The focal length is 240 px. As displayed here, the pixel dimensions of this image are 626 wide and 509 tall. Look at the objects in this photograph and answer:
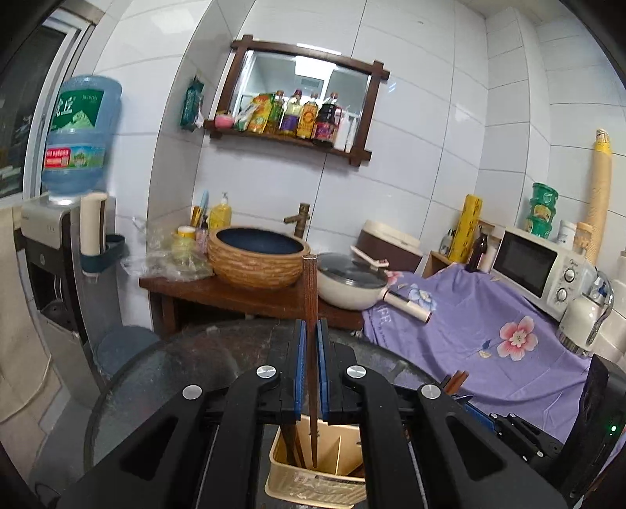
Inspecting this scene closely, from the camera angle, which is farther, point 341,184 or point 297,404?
point 341,184

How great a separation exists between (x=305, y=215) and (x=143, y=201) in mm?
671

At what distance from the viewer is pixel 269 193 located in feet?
3.518

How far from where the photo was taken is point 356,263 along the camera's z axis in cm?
92.0

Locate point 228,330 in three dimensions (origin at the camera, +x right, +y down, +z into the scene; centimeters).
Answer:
(-21.8, 17.5, 58.1)

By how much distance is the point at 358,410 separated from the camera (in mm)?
63

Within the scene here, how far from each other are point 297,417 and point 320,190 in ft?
3.598

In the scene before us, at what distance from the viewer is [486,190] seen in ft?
3.380

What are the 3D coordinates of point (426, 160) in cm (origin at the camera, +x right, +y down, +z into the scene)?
(59.5, -53.5, 107.0)

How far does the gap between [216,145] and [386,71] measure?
35.89 inches

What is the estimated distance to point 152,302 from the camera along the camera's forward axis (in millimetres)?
777

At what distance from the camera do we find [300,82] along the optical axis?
35.62 inches

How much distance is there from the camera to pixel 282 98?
867mm

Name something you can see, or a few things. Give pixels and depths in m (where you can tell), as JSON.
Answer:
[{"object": "round glass table", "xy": [176, 376]}, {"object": "wooden counter", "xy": [234, 289], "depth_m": 0.774}, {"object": "cream utensil holder", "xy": [313, 481]}, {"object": "brown wooden chopstick", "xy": [310, 297]}, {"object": "purple floral cloth", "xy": [488, 320], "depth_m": 0.719}, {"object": "basin", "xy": [258, 255], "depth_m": 0.721}]

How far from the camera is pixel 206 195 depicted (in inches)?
40.30

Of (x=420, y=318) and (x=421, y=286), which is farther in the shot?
(x=421, y=286)

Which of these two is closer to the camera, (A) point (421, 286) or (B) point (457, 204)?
(A) point (421, 286)

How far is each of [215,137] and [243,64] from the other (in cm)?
41.2
